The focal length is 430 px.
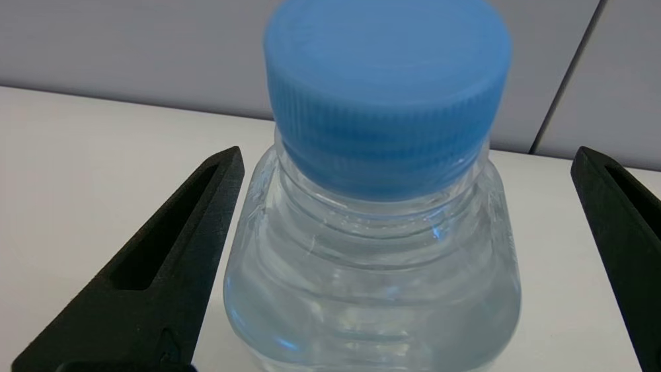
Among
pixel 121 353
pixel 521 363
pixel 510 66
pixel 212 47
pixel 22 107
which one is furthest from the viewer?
pixel 22 107

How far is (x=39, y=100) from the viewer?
330 mm

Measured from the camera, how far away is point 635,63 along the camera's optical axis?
8.44 inches

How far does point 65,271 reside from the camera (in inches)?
9.31

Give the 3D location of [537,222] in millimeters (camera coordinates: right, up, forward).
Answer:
(121, -21, 240)

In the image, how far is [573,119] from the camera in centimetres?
25.1

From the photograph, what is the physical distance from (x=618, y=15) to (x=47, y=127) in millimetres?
358

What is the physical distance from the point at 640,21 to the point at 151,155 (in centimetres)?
29.3

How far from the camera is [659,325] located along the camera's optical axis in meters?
0.081

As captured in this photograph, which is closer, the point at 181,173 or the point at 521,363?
the point at 521,363

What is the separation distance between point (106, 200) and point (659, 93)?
327 millimetres

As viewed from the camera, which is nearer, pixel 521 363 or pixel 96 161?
pixel 521 363

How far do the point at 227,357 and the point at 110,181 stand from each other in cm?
14.1

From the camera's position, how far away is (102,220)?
10.11 inches

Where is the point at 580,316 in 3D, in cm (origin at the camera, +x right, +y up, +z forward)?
(12.5, -6.5, 20.3)

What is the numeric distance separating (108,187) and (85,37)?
0.101 m

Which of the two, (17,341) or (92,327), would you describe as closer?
(92,327)

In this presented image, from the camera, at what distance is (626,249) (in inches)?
3.65

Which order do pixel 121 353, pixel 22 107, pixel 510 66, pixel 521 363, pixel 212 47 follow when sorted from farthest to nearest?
pixel 22 107
pixel 212 47
pixel 510 66
pixel 521 363
pixel 121 353

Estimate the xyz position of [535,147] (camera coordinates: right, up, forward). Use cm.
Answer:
(13.9, 2.6, 27.7)

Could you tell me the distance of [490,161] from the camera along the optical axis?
27.1cm

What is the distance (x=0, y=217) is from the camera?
0.262 metres

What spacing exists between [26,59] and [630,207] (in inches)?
14.67
